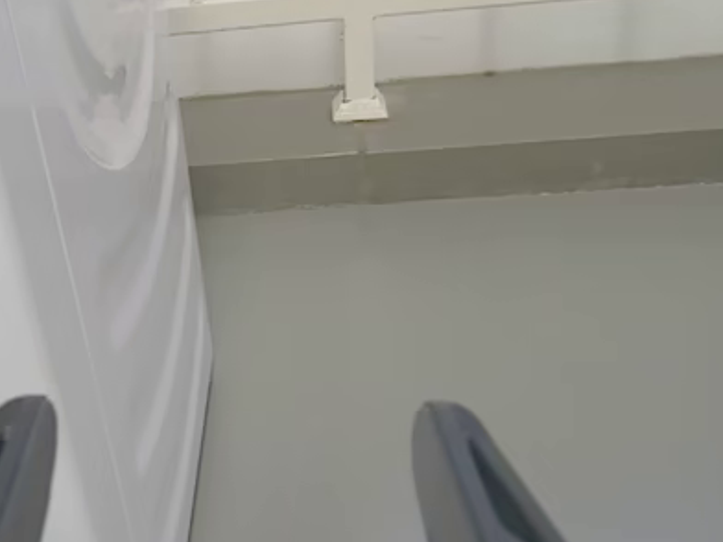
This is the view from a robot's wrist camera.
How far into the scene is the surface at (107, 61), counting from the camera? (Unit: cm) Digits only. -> 46.7
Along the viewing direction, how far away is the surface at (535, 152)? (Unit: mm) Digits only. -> 1070
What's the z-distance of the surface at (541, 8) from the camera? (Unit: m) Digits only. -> 1.204
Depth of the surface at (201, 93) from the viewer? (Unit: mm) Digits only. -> 1176
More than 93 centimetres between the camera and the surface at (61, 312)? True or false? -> False.
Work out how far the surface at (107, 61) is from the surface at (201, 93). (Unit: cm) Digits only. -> 72.4
